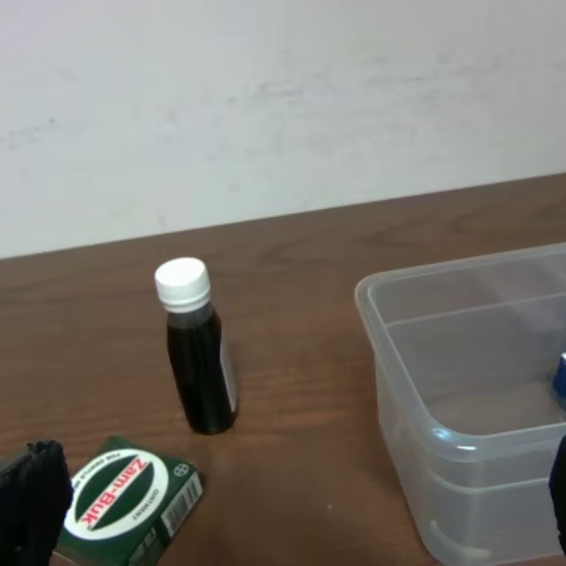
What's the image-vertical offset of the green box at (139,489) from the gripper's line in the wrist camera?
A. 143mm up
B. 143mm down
B
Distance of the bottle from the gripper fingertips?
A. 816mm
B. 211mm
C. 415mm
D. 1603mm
B
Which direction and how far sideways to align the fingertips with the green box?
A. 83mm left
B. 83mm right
A
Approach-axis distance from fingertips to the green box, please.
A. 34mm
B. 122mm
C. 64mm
B
